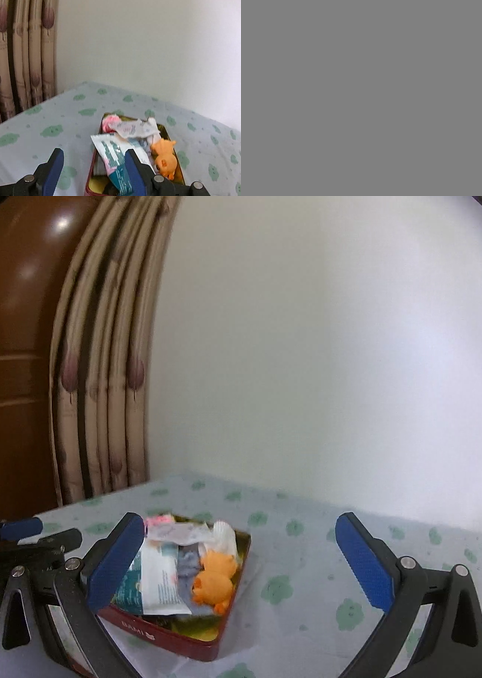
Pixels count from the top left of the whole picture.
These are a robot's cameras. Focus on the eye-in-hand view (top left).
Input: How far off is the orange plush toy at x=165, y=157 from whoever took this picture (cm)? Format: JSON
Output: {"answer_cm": 24}
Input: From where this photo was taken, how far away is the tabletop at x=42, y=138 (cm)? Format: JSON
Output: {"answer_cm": 29}
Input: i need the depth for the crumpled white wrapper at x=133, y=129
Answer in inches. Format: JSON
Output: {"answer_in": 11}
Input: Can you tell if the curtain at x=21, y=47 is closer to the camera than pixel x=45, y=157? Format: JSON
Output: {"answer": false}
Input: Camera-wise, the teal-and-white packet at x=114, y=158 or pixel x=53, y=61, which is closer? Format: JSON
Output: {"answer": "teal-and-white packet at x=114, y=158"}
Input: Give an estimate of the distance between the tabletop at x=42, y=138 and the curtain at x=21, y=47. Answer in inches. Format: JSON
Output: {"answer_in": 21}
